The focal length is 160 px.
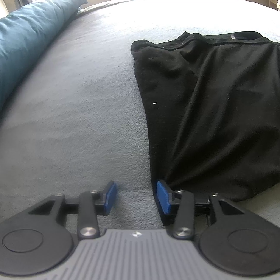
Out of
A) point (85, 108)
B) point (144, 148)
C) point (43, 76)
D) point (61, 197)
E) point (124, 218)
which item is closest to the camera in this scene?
point (61, 197)

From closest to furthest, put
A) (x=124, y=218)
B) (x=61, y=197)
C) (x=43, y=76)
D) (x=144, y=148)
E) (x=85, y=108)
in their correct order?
(x=61, y=197), (x=124, y=218), (x=144, y=148), (x=85, y=108), (x=43, y=76)

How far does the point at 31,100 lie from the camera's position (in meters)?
0.246

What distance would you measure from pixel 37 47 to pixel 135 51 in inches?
11.34

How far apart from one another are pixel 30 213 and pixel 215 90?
0.202 meters

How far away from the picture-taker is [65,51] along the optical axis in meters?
0.308

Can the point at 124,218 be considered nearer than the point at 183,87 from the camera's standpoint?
Yes

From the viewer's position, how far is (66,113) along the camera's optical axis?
20.8 cm

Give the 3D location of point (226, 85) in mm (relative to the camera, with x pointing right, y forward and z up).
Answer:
(102, 162, 65)

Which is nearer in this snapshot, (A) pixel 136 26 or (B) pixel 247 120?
(B) pixel 247 120

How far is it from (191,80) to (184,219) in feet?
0.539

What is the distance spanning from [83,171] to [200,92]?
0.511 feet

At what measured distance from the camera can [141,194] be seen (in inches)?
5.58

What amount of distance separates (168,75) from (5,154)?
282mm

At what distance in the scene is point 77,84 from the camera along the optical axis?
234 mm

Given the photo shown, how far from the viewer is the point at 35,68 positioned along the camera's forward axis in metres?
0.310

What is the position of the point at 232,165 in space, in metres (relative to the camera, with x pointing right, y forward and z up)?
(0.087, 0.132, -0.023)

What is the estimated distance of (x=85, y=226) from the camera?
0.203 feet

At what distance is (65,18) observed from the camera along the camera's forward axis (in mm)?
368

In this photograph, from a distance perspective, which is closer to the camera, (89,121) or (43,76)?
(89,121)

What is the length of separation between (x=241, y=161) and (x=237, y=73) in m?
0.114

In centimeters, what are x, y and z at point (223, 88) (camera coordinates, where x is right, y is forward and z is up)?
(9.6, 16.2, 6.0)

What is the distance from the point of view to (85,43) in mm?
305
